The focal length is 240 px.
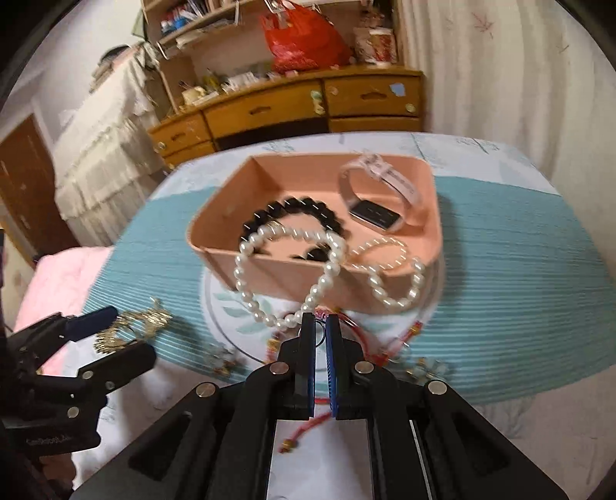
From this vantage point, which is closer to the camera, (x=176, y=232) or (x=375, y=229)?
(x=375, y=229)

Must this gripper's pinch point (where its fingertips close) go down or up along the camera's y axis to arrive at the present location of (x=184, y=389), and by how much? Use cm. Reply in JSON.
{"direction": "down", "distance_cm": 5.3}

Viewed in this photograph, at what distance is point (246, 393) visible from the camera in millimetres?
66

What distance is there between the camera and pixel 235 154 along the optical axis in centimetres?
37.2

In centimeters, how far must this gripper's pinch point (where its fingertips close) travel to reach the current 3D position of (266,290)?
5.1

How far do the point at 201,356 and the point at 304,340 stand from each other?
10.2 centimetres

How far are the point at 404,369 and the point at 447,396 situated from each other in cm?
6.5

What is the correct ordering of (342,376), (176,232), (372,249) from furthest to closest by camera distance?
(176,232)
(372,249)
(342,376)

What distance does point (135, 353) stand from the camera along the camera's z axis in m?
0.10

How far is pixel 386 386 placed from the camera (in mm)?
70

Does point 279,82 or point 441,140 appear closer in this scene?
point 441,140

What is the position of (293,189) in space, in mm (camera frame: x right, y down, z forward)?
(-26, -81, 247)

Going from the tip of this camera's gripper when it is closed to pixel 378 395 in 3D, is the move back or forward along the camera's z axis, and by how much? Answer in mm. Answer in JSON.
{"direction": "back", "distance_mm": 64}

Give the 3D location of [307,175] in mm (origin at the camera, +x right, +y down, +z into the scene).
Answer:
(-10, -90, 228)

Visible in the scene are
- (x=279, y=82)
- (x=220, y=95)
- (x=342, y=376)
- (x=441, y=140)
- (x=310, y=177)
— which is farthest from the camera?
(x=220, y=95)

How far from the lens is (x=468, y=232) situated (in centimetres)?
17.8

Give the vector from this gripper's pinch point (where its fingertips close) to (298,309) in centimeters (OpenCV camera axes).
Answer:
(-1.4, -0.5, 3.0)

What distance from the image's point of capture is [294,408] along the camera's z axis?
0.07 metres

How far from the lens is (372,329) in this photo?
0.14m

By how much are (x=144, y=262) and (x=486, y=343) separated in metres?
0.34

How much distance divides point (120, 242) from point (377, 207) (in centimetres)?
37.6

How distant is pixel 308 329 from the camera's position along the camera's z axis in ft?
0.34

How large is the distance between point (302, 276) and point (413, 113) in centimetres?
87.8

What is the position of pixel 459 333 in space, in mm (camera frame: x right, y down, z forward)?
(92, 45, 128)

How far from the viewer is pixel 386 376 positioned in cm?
7.5

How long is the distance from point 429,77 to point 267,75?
0.71 meters

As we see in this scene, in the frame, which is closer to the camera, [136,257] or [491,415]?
[491,415]
